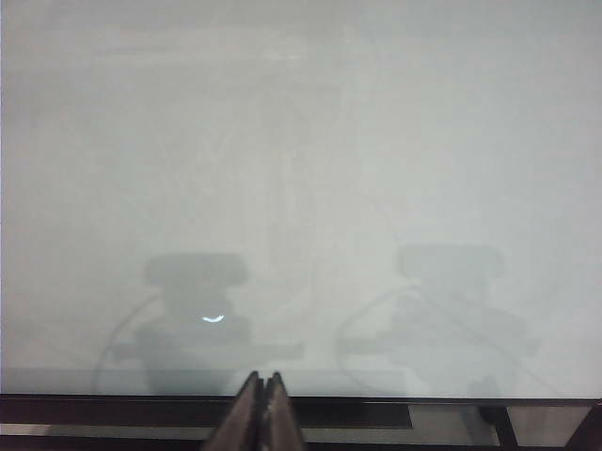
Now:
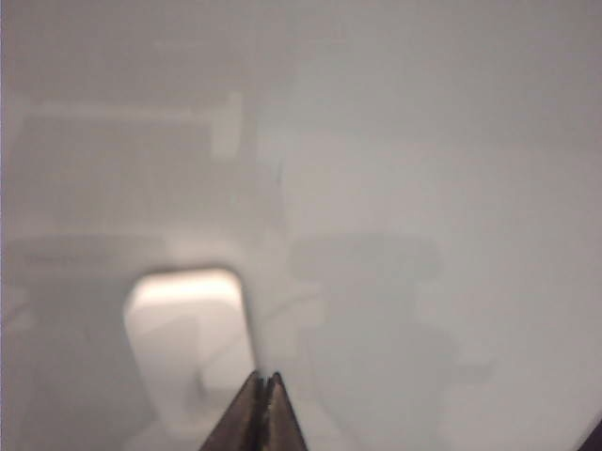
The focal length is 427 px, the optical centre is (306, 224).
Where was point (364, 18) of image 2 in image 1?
out of view
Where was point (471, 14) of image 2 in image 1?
out of view
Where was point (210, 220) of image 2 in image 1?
out of view
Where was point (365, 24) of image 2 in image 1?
out of view
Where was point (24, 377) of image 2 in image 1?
out of view
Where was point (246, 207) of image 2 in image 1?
out of view
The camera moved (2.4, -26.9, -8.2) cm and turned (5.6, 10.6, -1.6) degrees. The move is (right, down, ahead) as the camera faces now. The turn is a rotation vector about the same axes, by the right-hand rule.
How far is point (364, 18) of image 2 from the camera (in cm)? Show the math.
In image 1: out of view, so can't triangulate
Depth: about 21.6 cm
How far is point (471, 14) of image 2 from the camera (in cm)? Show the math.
In image 1: out of view, so can't triangulate
Depth: about 22.5 cm
